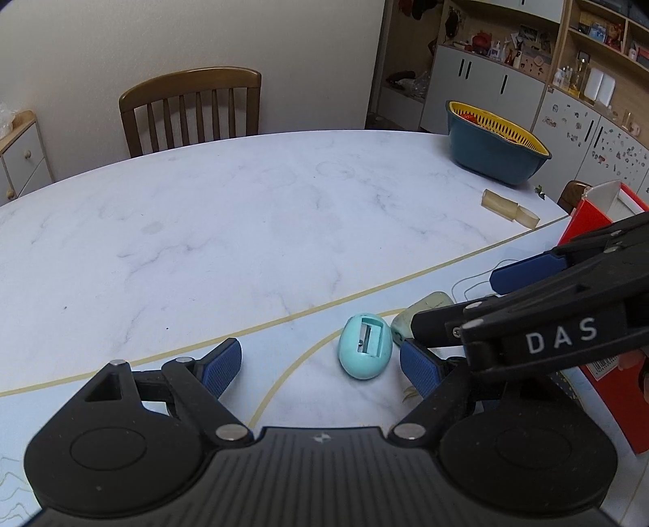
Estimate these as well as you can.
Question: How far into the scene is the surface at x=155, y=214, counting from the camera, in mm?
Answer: ~257 millimeters.

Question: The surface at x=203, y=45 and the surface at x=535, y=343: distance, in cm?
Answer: ~108.4 centimeters.

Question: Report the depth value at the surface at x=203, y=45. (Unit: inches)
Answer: ~28.4 inches.

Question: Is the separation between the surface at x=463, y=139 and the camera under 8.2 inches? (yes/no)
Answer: No.

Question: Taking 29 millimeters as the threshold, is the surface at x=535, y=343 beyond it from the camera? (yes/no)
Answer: Yes.

